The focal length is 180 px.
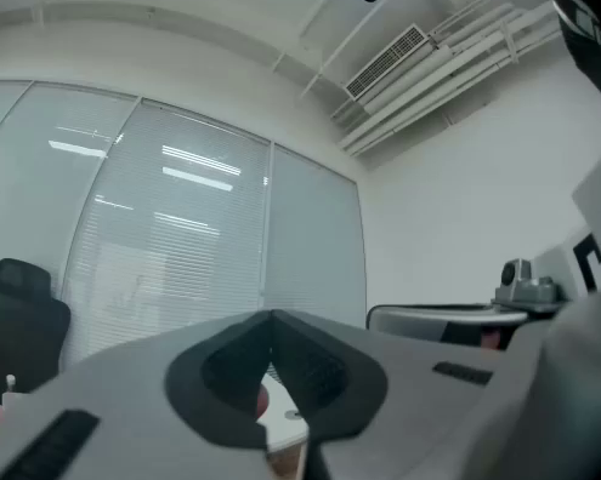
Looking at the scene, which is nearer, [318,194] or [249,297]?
[249,297]

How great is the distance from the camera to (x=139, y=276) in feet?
2.222

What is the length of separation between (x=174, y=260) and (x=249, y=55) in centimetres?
215.5

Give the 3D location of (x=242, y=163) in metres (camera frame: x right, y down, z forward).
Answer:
(-0.395, -0.536, 1.152)

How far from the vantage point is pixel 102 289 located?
0.553m

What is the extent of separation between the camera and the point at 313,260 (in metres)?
1.329

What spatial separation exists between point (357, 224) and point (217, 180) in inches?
51.08

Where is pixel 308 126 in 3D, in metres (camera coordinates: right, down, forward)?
(0.115, -1.117, 1.626)

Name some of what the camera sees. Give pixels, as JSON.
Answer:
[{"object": "pink cloth", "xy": [260, 401]}]

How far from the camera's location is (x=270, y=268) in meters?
1.110

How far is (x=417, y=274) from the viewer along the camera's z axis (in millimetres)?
1373

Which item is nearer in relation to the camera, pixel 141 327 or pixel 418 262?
pixel 141 327

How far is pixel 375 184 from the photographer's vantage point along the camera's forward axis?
6.194ft

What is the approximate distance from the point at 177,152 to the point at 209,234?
56.5cm

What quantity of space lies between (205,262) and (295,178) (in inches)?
36.07

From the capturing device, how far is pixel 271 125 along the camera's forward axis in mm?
1333

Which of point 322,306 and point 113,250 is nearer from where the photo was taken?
point 113,250

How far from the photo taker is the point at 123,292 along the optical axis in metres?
0.617
